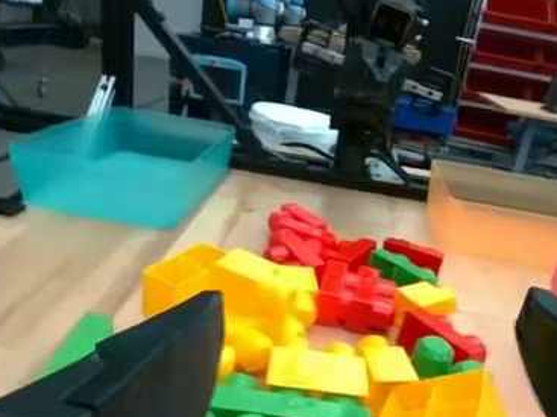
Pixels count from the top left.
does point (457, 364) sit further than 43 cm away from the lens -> No.
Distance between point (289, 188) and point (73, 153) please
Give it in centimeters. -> approx 28.3 cm
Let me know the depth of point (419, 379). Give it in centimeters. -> The depth is 29.9 cm.
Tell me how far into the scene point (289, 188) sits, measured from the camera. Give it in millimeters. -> The depth is 715 mm.
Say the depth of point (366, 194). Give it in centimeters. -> Its depth is about 72.9 cm.
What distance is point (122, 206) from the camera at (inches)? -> 21.0 in.
